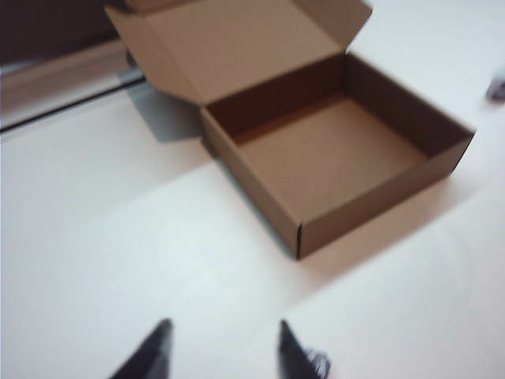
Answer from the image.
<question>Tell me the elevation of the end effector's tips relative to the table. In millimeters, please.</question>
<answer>207</answer>
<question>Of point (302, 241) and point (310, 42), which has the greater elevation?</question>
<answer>point (310, 42)</answer>
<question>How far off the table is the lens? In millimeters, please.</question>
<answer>304</answer>
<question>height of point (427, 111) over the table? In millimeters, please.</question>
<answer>48</answer>
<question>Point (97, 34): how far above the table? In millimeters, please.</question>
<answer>18</answer>
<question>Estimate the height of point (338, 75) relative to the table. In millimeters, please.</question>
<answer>28</answer>
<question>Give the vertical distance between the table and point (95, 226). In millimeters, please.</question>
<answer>0</answer>
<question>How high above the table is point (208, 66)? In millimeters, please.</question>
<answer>61</answer>
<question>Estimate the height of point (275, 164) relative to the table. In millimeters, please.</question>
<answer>0</answer>
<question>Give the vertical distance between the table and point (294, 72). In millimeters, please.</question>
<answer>57</answer>
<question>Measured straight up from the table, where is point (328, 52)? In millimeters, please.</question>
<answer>56</answer>
